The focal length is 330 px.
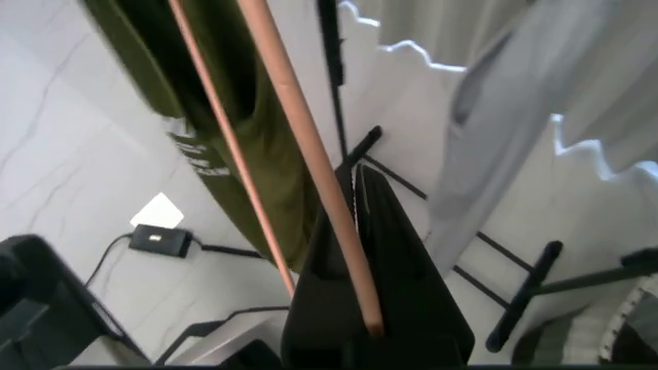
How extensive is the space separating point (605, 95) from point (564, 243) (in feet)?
1.551

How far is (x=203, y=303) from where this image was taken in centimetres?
110.6

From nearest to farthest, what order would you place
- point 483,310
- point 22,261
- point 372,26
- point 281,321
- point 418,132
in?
point 22,261, point 281,321, point 483,310, point 418,132, point 372,26

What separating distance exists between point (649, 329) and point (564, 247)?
12.51 inches

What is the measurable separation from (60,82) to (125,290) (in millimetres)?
1180

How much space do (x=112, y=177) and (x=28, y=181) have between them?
38.0cm

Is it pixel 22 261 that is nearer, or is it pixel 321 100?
pixel 22 261

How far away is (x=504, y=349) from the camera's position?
38.17 inches

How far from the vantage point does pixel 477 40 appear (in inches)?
47.46

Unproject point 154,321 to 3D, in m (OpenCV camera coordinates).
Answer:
(-0.572, 0.456, 1.091)

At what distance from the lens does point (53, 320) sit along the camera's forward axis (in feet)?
1.382

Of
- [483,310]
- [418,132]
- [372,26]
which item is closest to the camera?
[483,310]

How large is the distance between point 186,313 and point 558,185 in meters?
1.343

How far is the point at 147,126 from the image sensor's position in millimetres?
1462

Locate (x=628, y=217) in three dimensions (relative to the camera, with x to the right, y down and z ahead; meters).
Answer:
(0.983, 0.109, 1.067)

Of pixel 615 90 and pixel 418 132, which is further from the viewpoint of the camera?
pixel 418 132

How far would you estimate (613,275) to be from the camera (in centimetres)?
64.9

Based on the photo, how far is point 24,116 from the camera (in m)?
1.551

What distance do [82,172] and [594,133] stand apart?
1.958 m

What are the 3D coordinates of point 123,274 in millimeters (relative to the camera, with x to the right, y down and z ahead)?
(-722, 324, 1168)

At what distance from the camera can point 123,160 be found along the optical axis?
1.389 m

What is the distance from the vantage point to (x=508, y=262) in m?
1.048
